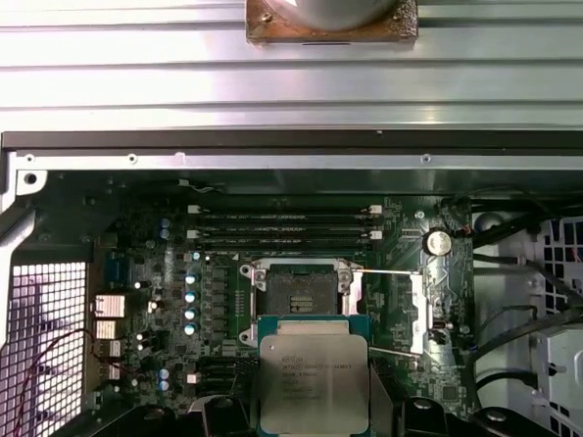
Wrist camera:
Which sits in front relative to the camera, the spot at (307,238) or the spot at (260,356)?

The spot at (260,356).

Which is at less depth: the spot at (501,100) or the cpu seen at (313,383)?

The cpu seen at (313,383).

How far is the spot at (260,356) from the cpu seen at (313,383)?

23 millimetres.

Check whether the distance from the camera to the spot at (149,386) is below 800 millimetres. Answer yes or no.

Yes.

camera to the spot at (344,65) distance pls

358 millimetres.

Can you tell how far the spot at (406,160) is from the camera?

180 millimetres.

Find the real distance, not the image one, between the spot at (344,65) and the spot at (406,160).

212 millimetres.

